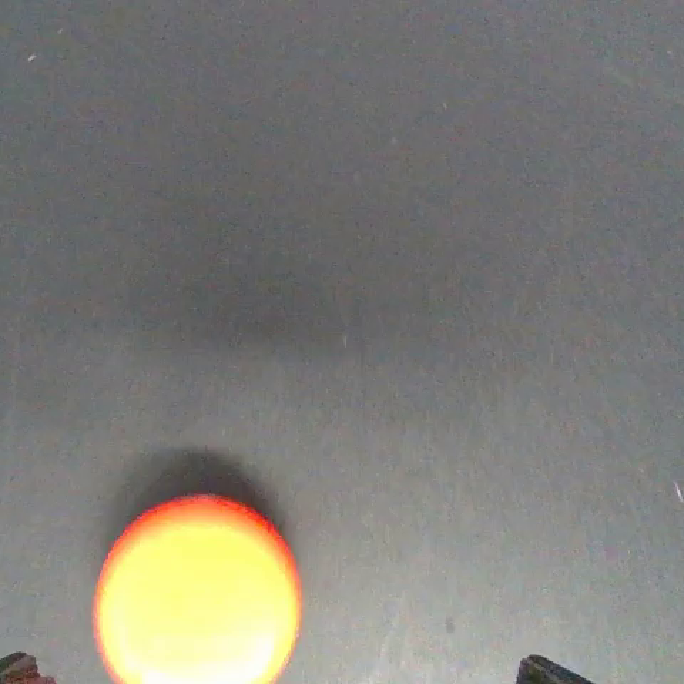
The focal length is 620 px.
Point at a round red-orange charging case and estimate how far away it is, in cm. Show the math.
Location: (197, 592)
Edges: (96, 589), (299, 589)
Size in the image = 299 − 96 = 203 px
Actual size ≈ 4.6 cm
Depth = focal length × actual size ÷ size in the image = 620 × 4.6 ÷ 203 = 14.0 cm
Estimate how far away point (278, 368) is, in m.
0.163
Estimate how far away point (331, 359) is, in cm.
16.3
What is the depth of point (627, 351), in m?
0.163
